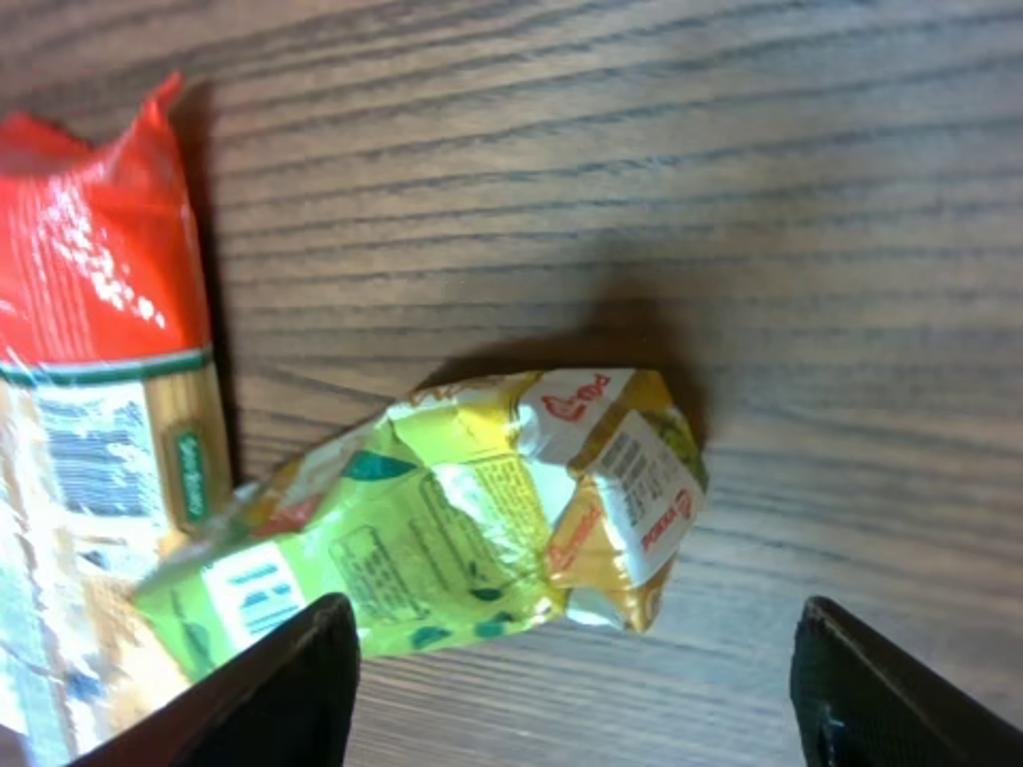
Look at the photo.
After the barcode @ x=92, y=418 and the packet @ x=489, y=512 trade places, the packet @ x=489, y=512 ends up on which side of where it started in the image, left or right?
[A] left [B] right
A
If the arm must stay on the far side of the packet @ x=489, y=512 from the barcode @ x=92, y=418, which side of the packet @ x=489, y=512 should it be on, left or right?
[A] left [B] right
B
